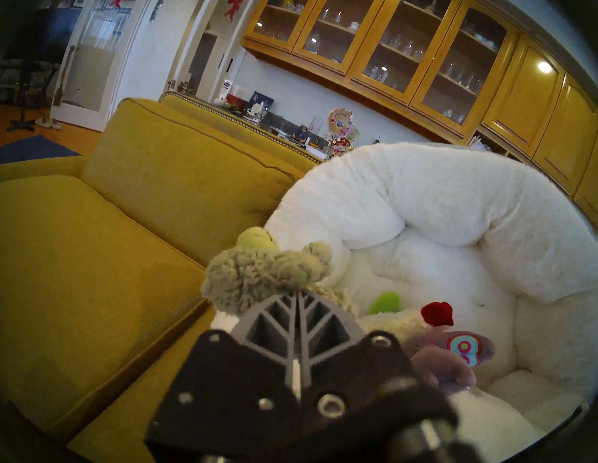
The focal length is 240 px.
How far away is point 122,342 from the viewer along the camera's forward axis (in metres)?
0.272

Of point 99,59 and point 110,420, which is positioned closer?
point 110,420

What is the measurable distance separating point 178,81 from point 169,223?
4.430 ft

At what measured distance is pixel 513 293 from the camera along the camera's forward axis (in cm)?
29.9

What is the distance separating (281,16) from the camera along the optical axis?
1.443 metres

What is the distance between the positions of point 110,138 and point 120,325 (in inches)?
22.72

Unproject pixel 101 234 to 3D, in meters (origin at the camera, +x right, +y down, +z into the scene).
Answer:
(-0.363, 0.007, 0.384)

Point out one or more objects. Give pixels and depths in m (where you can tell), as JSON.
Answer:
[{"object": "shaggy beige animal", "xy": [259, 271], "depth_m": 0.120}, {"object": "purple animal", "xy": [460, 351]}, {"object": "lime-green cactus", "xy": [385, 300], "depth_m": 0.344}]

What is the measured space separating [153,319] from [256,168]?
1.189ft

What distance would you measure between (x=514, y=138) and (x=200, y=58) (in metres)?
2.144

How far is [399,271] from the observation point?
1.207ft

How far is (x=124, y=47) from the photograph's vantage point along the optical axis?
82.70 inches

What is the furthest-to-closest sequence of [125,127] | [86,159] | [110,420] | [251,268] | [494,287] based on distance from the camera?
[86,159]
[125,127]
[494,287]
[110,420]
[251,268]

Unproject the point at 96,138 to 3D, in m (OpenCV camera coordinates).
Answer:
(-2.321, -1.061, 2.282)

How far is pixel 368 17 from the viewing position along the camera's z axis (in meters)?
1.281

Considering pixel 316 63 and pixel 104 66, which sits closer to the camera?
pixel 316 63

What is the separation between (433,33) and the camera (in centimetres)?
122.4

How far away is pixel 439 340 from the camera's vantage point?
200mm
